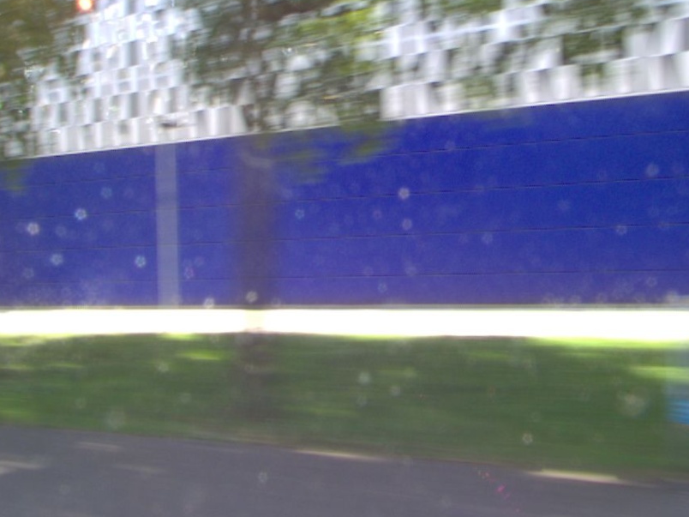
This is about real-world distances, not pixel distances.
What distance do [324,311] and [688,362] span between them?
40.4 ft

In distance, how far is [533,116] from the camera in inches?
826

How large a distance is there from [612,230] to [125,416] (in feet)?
47.7

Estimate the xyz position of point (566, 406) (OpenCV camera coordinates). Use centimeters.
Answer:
(220, 142, 832)

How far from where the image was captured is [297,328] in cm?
1723

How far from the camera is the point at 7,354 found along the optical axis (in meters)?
13.8

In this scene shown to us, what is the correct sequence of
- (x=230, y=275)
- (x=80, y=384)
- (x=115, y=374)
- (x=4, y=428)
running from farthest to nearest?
(x=230, y=275)
(x=115, y=374)
(x=80, y=384)
(x=4, y=428)

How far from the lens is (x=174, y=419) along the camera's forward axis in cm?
841

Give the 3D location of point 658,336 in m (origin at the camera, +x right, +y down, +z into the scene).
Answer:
(5.15, 1.24, 13.83)

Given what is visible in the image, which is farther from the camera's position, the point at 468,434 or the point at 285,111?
the point at 285,111

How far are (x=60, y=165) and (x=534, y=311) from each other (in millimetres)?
16125

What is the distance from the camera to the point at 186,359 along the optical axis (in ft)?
40.8

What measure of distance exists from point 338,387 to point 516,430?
2942mm

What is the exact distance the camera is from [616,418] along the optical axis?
7599 millimetres

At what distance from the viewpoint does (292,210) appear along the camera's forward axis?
23.8m

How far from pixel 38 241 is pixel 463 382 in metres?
21.4

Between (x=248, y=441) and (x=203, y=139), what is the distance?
60.4ft

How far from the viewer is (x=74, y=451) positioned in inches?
282

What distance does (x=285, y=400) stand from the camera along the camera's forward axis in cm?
858

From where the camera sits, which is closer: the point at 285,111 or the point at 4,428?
the point at 4,428

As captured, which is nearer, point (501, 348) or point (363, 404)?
point (363, 404)

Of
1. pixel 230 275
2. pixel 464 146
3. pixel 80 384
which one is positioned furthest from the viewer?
pixel 230 275

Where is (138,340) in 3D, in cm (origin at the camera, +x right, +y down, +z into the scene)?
(-360, 139, 1460)
